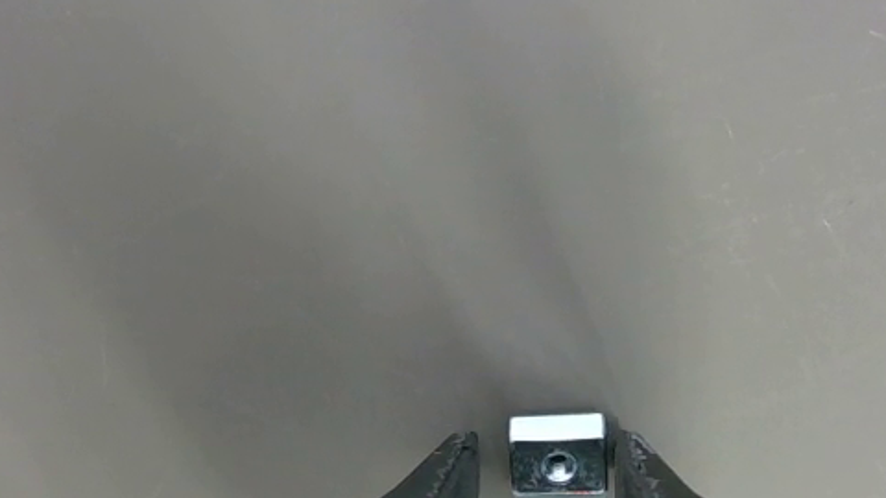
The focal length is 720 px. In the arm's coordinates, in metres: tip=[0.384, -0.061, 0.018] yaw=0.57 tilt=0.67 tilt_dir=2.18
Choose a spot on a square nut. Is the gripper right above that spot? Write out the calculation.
Square nut: pixel (556, 450)
Going straight down, the gripper lands at: (543, 451)
Gap right in the image ~ 0.002 m
Gap up in the image ~ 0.002 m
Image right, in the arm's axes = (cos(yaw), sin(yaw)) = (cos(0.57), sin(0.57)) = (0.842, 0.540)
Image up, in the arm's axes = (-sin(yaw), cos(yaw)) = (-0.540, 0.842)
Move = gap right * image right + gap up * image up = 0.002 * (0.842, 0.540) + 0.002 * (-0.540, 0.842) = (0.001, 0.003) m
Goal = tip + move = (0.384, -0.061) + (0.001, 0.003) = (0.385, -0.058) m
Distance to move = sqrt(0.001**2 + 0.003**2) = 0.003 m
Lined up (within 0.02 m)? 0.003 < 0.02, so yes
